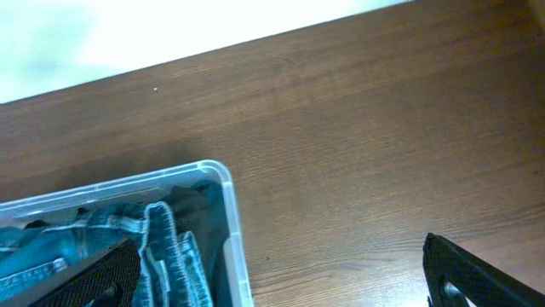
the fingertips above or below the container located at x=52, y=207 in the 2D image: Below
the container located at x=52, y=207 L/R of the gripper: Left
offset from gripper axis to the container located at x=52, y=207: 27.1 cm to the left; 13.2 cm down
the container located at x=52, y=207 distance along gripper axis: 20.6 cm
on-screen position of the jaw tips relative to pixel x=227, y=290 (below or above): Above
